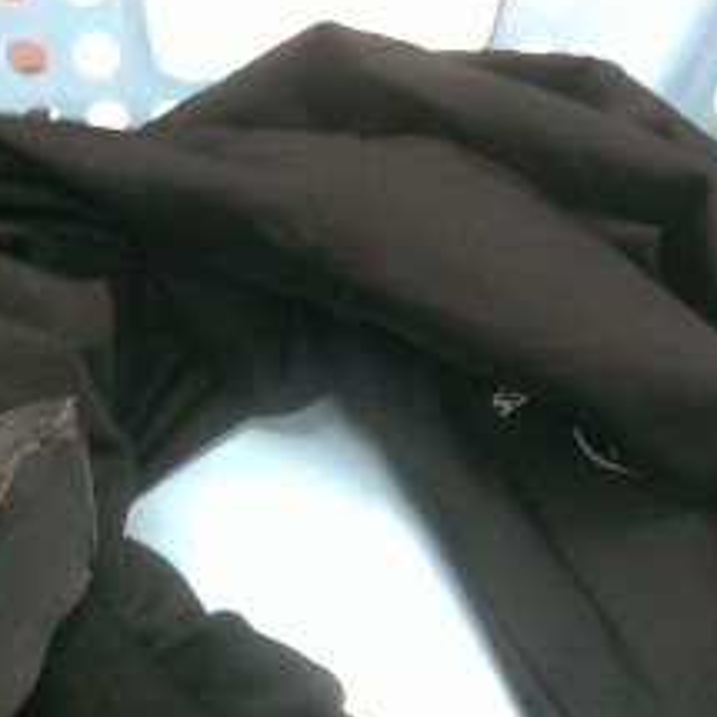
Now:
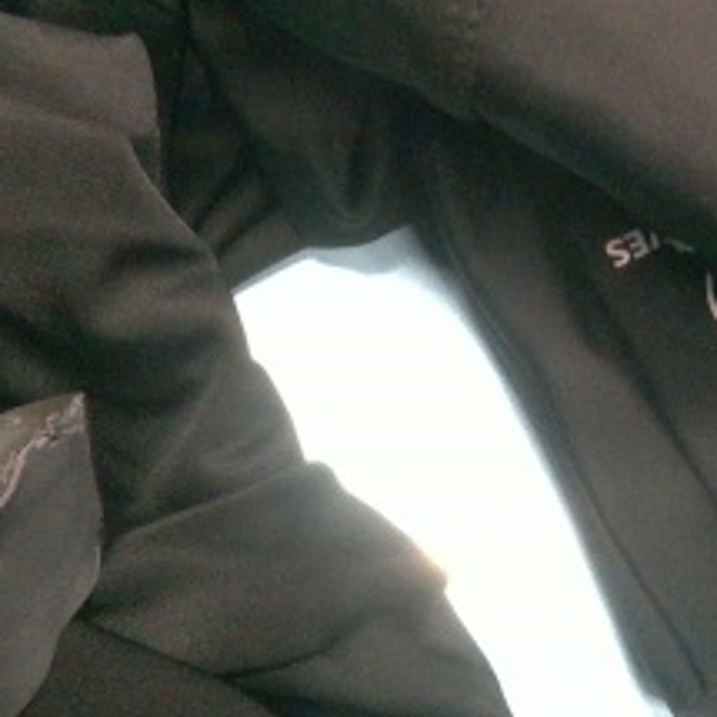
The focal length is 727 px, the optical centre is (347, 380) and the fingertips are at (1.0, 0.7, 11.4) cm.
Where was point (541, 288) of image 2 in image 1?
[438, 438]
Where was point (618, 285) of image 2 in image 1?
[501, 430]
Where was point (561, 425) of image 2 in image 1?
[459, 541]
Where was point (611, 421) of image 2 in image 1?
[501, 535]
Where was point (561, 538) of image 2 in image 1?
[468, 642]
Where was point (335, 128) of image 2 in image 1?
[263, 331]
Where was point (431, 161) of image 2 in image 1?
[343, 349]
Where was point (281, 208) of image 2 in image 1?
[226, 388]
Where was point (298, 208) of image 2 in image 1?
[239, 388]
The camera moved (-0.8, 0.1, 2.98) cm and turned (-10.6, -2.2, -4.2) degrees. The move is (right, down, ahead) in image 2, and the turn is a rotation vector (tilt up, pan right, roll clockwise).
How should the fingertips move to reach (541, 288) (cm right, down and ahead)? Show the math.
In image 1: (438, 438)
Lens distortion: small
Corrected for the turn = (438, 438) rotated by (10.6, 2.2, 4.2) degrees = (467, 311)
Parallax in x = 467 - 541 = -74 px
Pixels from centre = 467 - 347 = 120 px
Depth = (focal length × move right - pixels from centre × move ahead) / parallax = (727 × (-0.8) - 120 × 2.98) / (-74) = (-581.6 - 357.6) / (-74) = -939.2 / (-74) = 12.7 cm
Right of the camera = (x - centre x) × depth / focal length = (541 - 347) × 12.7 / 727 = 3.4 cm
Down from the camera = (y - centre y) × depth / focal length = (288 - 380) × 12.7 / 727 = -1.6 cm
Offset = (right, down, depth) - fingertips = (3.4, -1.6, 12.7) - (1.0, 0.7, 11.4) = (2.4, -2.3, 1.3) cm
If I closed now, would that point be between the fingertips? no
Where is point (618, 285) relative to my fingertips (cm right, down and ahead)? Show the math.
In image 1: (501, 430)
Lens distortion: small
Corrected for the turn = (501, 430) rotated by (10.6, 2.2, 4.2) degrees = (532, 307)
Parallax in x = 532 - 618 = -86 px
Pixels from centre = 532 - 347 = 185 px
Depth = (focal length × move right - pixels from centre × move ahead) / parallax = (727 × (-0.8) - 185 × 2.98) / (-86) = (-581.6 - 551.3) / (-86) = -1132.9 / (-86) = 13.2 cm
Right of the camera = (x - centre x) × depth / focal length = (618 - 347) × 13.2 / 727 = 4.9 cm
Down from the camera = (y - centre y) × depth / focal length = (285 - 380) × 13.2 / 727 = -1.7 cm
Offset = (right, down, depth) - fingertips = (4.9, -1.7, 13.2) - (1.0, 0.7, 11.4) = (3.9, -2.4, 1.8) cm
If I closed now, would that point be between the fingertips? no
